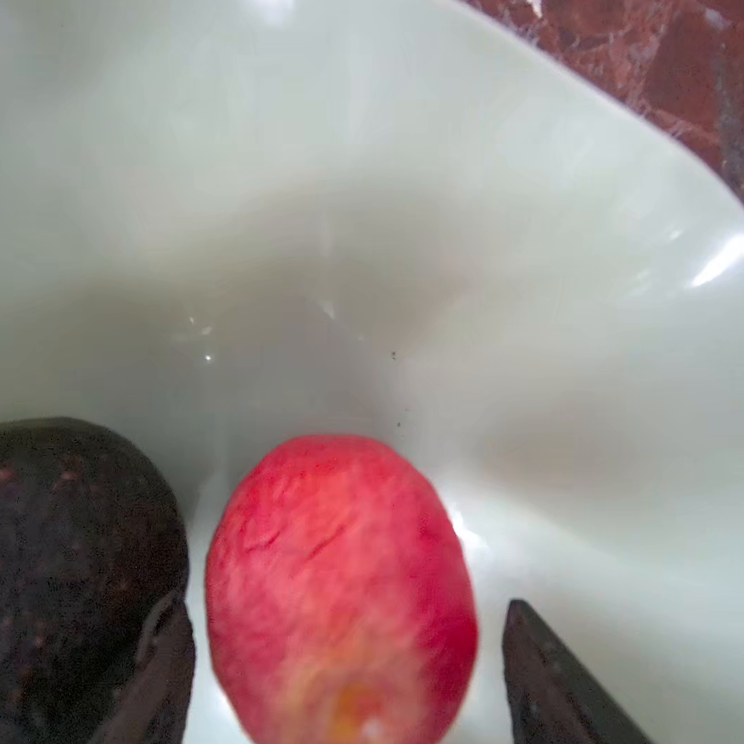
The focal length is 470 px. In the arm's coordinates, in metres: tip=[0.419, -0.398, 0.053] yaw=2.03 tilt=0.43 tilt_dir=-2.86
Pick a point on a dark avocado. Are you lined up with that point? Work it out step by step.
Dark avocado: at (2, 645)
Where the gripper would land: (342, 632)
Gap right in the image ≈ -0.051 m
Gap up in the image ≈ 0.013 m (measured parallel to the ground, though from here the point appears below the landing spot)
Image right, in the arm's axes = (cos(yaw), sin(yaw)) = (cos(2.03), sin(2.03)) = (-0.443, 0.896)
Image up, in the arm's axes = (-sin(yaw), cos(yaw)) = (-0.896, -0.443)
Move = gap right × image right + gap up × image up = -0.051 × (-0.443, 0.896) + 0.013 × (-0.896, -0.443) = (0.011, -0.051) m
New position = tip + move = (0.419, -0.398) + (0.011, -0.051) = (0.430, -0.449) m
Length of the move = √(0.011² + (-0.051)²) = 0.052 m
Lined up (within 0.02 m)? 0.052 ≥ 0.02, so no
